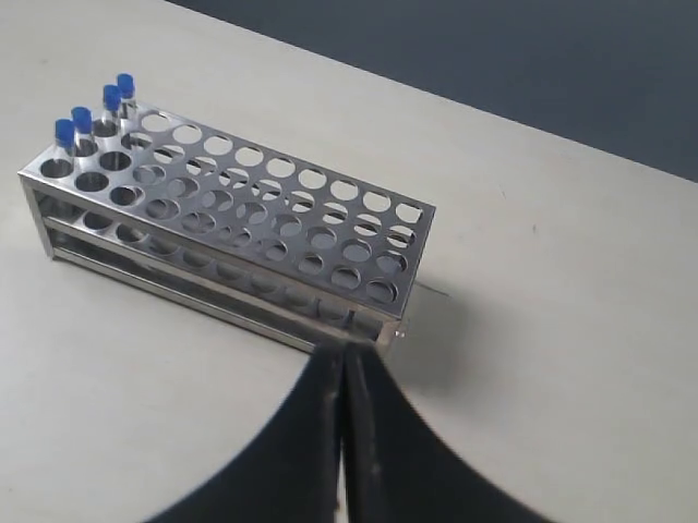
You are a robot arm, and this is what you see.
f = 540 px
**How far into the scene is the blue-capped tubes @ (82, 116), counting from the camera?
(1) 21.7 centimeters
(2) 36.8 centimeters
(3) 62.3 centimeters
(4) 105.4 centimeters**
2

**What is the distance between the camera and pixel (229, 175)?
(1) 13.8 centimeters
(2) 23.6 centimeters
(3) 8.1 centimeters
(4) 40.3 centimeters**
4

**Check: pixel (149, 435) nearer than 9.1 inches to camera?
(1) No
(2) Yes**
1

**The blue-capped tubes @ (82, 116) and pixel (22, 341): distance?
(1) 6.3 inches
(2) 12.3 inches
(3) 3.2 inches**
1

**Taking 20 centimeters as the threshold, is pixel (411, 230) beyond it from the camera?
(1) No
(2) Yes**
2

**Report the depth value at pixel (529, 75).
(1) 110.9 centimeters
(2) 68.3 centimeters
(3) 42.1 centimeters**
2

